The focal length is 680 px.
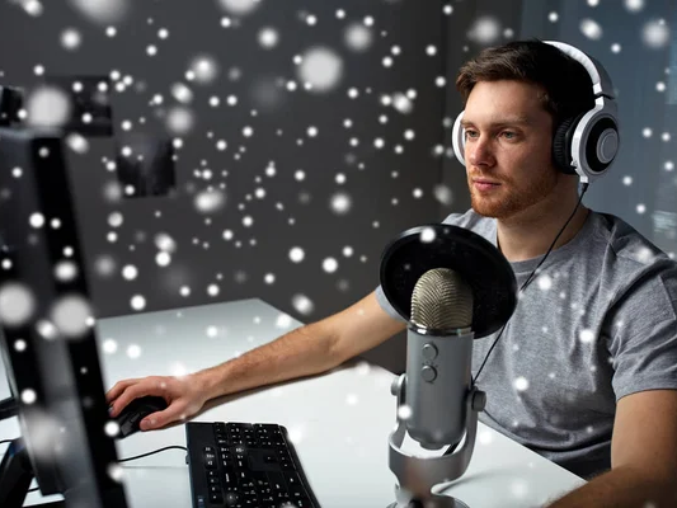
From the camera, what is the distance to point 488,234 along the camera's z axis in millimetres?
1331

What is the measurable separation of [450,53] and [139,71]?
1154mm

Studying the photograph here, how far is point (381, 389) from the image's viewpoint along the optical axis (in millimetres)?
1228

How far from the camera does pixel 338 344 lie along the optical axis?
1.34 meters

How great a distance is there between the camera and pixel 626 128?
2.01 m

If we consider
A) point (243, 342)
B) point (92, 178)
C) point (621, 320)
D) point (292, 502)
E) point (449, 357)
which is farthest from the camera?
point (92, 178)

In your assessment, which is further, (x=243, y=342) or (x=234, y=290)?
(x=234, y=290)

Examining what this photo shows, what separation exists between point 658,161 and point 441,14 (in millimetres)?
1006

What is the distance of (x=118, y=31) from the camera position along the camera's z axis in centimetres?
198

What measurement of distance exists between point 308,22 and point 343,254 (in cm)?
82

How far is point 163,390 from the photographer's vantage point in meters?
1.14

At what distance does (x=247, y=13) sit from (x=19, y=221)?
1815 mm

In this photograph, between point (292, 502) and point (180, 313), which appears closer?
point (292, 502)

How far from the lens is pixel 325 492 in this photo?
2.96ft

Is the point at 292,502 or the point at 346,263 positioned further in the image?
the point at 346,263

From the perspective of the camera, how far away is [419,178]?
8.57ft

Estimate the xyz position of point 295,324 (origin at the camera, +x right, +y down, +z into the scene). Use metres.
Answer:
(-0.10, 0.16, 1.59)

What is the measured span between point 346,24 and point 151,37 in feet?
2.20

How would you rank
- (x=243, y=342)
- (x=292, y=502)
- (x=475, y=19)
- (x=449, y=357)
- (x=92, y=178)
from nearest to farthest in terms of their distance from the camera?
(x=449, y=357), (x=292, y=502), (x=243, y=342), (x=92, y=178), (x=475, y=19)

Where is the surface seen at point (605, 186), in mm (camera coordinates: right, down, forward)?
(823, -210, 2095)

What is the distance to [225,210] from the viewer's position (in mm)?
2253

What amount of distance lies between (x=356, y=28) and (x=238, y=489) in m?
1.86

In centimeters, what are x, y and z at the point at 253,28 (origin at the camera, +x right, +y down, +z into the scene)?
(-27, -72, 218)
